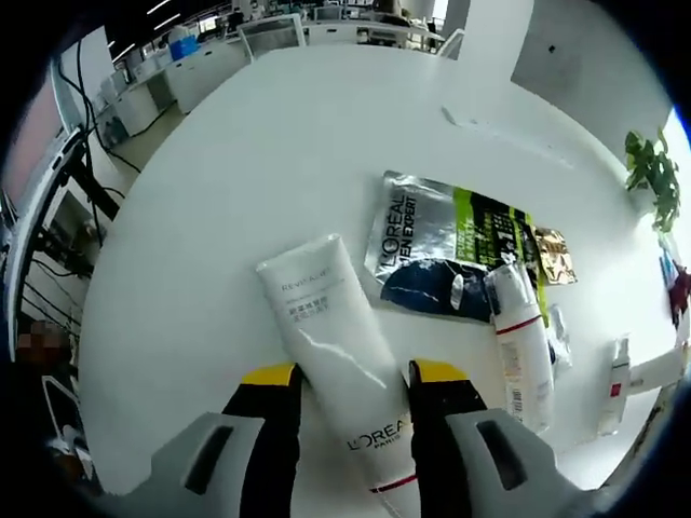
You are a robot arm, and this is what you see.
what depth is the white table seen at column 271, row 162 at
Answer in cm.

20.5

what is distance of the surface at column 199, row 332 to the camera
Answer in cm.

13.0

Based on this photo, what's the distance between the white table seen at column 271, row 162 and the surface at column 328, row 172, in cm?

6.2

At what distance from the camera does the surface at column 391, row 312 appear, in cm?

14.1

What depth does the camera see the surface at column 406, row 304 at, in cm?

14.1

